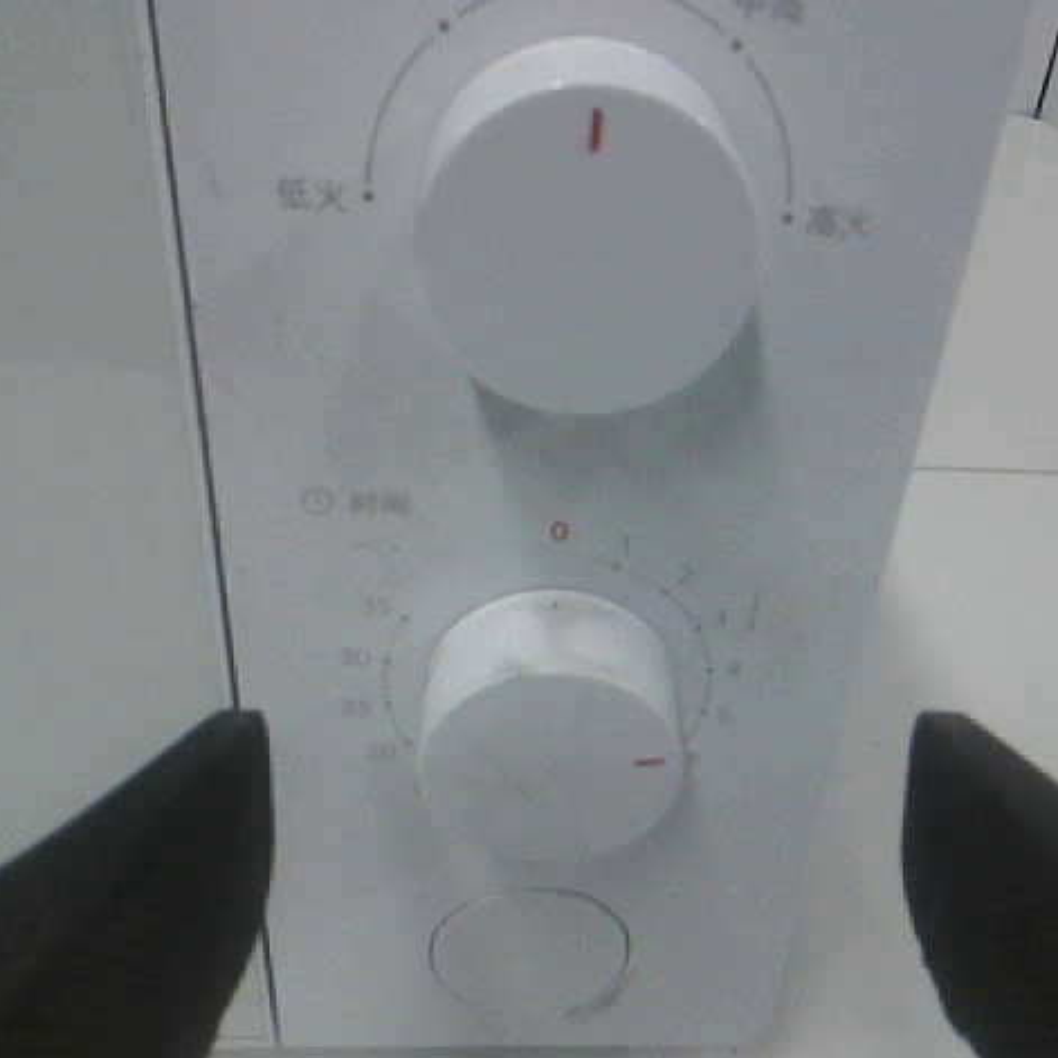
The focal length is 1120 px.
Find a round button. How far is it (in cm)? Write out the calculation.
Location: (531, 951)
Edges: (433, 943), (627, 964)
Size in the image = √((627 - 433)² + (964 - 943)²) = 195 px
Real size ≈ 3.5 cm
Distance = focal length · real size / size in the image = 1120 · 3.5 / 195 = 20.1 cm
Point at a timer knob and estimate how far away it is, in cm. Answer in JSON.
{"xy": [551, 728], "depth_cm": 15.0}
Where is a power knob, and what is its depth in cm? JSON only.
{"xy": [589, 225], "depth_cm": 11.4}
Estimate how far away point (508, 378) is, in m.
0.124
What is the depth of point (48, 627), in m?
0.160
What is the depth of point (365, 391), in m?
0.141
